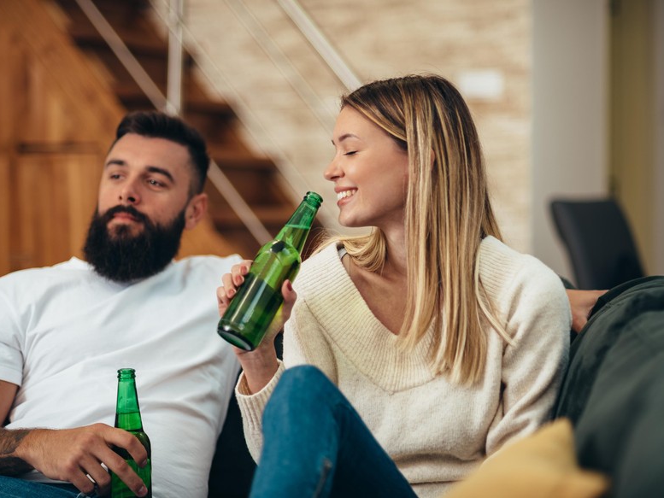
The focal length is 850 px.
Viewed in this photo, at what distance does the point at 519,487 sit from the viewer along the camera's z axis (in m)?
0.86

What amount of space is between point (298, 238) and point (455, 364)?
358 millimetres

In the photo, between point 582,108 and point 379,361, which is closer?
point 379,361

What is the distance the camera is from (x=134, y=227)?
6.58 ft

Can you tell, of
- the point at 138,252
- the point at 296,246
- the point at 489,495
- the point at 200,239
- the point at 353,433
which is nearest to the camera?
the point at 489,495

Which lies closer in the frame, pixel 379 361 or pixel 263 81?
pixel 379 361

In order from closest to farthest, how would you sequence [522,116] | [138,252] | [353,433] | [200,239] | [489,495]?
[489,495] < [353,433] < [138,252] < [200,239] < [522,116]

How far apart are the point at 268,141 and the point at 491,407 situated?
3692mm

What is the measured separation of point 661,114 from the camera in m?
6.23

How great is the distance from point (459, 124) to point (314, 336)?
0.49 m

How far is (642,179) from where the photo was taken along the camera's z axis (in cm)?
615

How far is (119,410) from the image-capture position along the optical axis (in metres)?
1.51

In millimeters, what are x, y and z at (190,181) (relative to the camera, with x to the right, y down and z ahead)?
(-358, -170, 2151)

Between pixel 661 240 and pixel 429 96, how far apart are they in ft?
16.9

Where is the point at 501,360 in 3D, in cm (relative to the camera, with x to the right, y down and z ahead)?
(30, 20, 151)

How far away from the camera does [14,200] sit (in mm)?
4087

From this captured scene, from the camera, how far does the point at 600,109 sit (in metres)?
5.01

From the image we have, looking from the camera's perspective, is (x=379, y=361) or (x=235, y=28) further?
(x=235, y=28)

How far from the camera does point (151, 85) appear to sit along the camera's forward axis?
12.6ft

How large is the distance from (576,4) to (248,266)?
4.05 m

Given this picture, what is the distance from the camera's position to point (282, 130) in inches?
206

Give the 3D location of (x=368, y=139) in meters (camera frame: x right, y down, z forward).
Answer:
(0.07, -0.20, 1.57)

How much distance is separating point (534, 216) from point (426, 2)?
139cm
